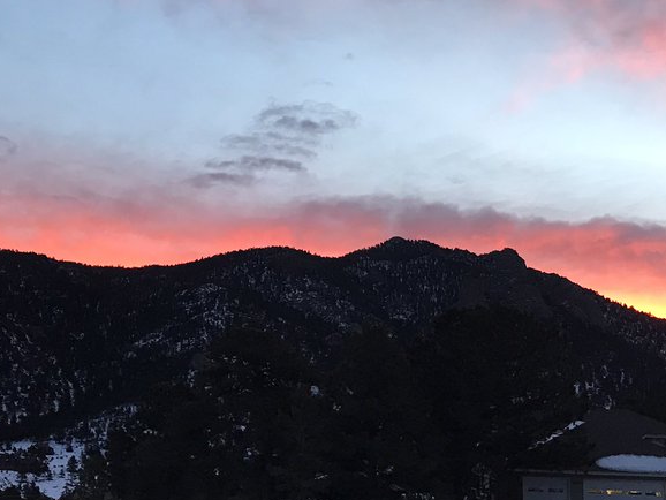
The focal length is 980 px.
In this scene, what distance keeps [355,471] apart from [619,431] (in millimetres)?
19886

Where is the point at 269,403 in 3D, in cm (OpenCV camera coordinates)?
(-377, 905, 5702)

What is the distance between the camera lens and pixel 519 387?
51.9m

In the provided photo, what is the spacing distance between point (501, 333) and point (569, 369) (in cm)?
675

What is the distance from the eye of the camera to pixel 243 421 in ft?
195

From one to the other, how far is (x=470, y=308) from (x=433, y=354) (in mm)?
3578

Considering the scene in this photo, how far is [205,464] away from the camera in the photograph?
58484 millimetres

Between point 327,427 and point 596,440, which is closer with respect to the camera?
point 327,427

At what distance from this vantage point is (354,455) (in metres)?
50.1

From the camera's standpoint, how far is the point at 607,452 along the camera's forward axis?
59.1m

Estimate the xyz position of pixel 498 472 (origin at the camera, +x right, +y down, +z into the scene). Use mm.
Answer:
(8773, 11933, 52738)

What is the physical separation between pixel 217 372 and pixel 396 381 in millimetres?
13504

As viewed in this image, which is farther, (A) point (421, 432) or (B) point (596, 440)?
(B) point (596, 440)

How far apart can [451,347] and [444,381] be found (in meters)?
1.90

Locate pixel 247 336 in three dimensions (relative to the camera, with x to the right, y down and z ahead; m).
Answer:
(-5.22, 5.31, 58.96)

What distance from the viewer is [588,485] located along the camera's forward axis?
56.5 metres

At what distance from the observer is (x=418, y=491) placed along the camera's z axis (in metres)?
50.4

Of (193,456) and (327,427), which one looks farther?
(193,456)

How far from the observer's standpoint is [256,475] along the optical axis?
185 ft

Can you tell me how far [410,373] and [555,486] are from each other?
1204 centimetres

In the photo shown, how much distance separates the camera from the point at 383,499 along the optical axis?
1994 inches
